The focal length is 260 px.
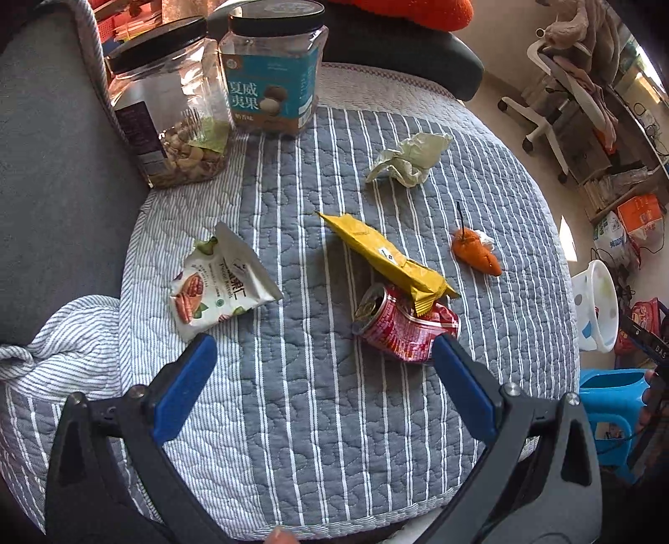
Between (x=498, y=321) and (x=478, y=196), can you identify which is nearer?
(x=498, y=321)

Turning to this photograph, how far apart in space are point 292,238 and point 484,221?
0.823 feet

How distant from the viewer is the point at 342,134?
290 millimetres

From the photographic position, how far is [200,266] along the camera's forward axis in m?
0.21

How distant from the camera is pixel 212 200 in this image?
239mm

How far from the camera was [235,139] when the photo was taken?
27.1cm

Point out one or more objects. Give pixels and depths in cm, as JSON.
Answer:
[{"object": "striped quilt", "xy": [293, 260], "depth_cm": 23.3}, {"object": "orange carrot-shaped scrap", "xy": [477, 251], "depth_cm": 24.9}, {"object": "white nut packet", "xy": [222, 285], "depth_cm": 20.7}, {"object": "crumpled pale wrapper", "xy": [408, 159], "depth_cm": 25.3}, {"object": "yellow wrapper", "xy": [389, 260], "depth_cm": 19.3}, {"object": "crushed red can", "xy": [402, 331], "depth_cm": 19.1}]

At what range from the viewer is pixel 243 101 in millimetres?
228

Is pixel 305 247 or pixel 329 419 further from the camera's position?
pixel 305 247

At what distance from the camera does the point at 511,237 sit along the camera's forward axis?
0.29 m

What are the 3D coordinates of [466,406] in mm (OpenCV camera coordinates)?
(53, 53, 73)

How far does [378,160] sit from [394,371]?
21.5 centimetres

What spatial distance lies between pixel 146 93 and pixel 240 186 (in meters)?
0.14

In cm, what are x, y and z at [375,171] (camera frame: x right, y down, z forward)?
(5.5, -9.7, 25.7)

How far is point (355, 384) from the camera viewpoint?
0.667ft

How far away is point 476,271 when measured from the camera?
26.3 centimetres

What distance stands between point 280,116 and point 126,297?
0.777ft
